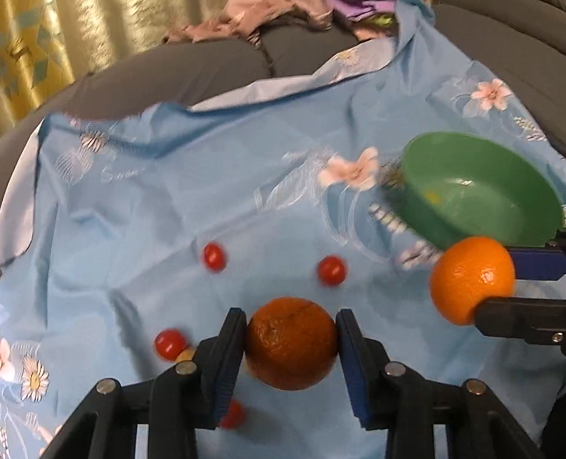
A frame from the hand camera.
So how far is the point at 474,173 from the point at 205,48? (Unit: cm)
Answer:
The distance is about 55.0cm.
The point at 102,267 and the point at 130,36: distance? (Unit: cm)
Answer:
82.6cm or so.
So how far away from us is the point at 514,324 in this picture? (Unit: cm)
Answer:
Depth: 7.5cm.
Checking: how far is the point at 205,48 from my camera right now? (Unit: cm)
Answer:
47.7cm.
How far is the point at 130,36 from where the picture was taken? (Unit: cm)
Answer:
It's 64.2cm away.
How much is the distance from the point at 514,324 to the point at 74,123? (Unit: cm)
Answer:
Estimated: 57.2cm.
